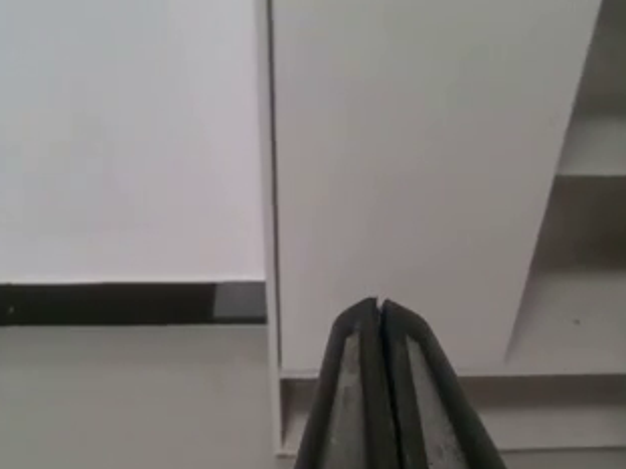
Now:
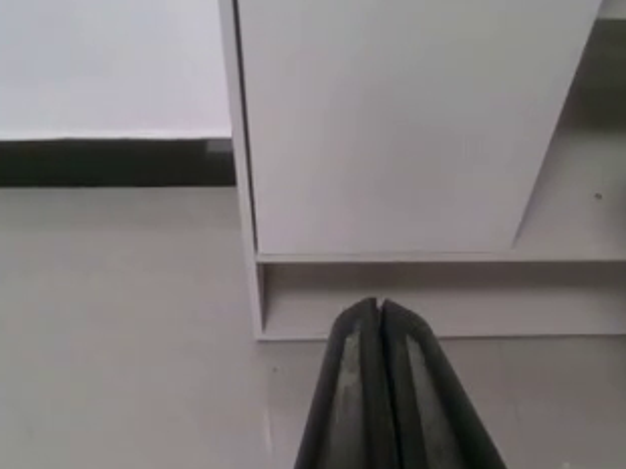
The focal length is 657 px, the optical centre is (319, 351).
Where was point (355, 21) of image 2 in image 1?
[367, 176]
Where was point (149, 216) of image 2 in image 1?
[178, 348]
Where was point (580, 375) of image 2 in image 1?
out of view
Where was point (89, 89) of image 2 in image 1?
[133, 240]
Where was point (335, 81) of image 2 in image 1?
[351, 222]
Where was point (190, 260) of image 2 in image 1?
[214, 386]
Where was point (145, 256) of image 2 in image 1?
[174, 382]
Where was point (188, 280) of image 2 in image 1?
[212, 403]
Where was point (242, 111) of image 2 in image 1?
[275, 247]
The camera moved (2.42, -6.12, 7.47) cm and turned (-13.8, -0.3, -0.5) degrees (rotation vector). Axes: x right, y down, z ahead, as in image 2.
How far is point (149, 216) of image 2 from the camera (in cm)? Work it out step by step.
Same point in image 1: (178, 348)
Lens distortion: small
With the camera's turn undone = (178, 348) rotated by (13.8, 0.3, 0.5) degrees = (178, 185)
Parallax in y = 185 - 216 = -31 px
Pixels from centre = 185 - 351 = -166 px
Depth = (focal length * move down - pixels from centre * move ahead) / parallax = (657 * (-6.12) - (-166) * 7.47) / (-31) = (-4020.84 - (-1240.02)) / (-31) = -2780.82 / (-31) = 89.7 cm
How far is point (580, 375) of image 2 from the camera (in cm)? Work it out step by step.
Same point in image 1: out of view, so can't triangulate
Estimated depth ≈ 79.9 cm
